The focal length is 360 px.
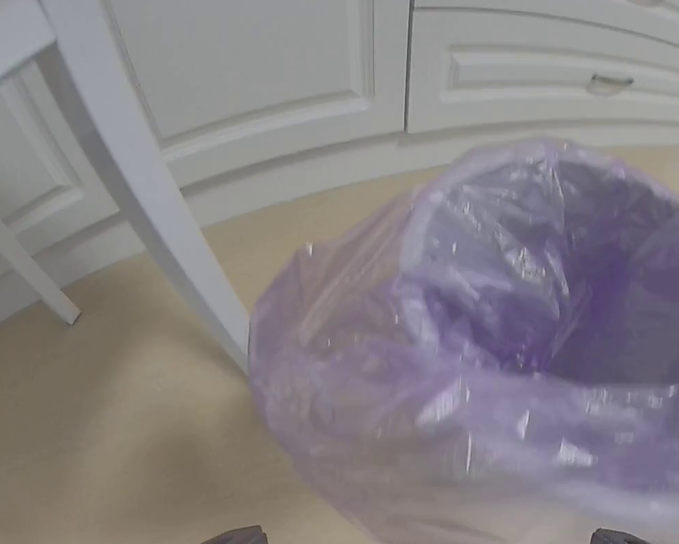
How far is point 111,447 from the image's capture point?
14.33 inches

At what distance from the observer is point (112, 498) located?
32.3 cm

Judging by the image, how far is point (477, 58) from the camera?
0.472m

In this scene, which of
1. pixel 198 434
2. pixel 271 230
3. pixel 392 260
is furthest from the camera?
pixel 271 230

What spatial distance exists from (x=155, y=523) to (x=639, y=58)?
1.000 metres

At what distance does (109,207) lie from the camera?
48.7cm

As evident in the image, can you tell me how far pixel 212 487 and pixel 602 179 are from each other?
0.432 m

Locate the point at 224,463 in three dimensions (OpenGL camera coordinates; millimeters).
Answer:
(-127, -187, -334)

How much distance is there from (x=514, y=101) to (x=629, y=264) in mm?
444

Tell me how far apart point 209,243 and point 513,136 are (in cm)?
53.8

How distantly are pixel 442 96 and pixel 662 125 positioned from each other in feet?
1.999

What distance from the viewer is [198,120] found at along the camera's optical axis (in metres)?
0.451

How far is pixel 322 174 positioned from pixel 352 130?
0.275ft

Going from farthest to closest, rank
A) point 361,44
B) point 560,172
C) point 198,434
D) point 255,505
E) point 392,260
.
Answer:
point 361,44 > point 198,434 > point 255,505 > point 560,172 > point 392,260

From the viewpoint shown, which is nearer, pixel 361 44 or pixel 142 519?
pixel 142 519

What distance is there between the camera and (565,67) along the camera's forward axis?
494 mm

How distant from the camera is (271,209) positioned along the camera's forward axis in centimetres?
58.9

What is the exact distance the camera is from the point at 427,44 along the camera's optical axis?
0.447 meters

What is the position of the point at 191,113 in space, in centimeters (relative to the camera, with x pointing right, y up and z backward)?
(-18.7, 20.0, -44.3)

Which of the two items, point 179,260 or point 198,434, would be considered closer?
point 179,260

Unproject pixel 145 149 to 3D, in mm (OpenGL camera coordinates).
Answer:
(-97, 63, -175)

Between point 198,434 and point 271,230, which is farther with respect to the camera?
point 271,230

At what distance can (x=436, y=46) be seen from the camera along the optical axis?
451 mm
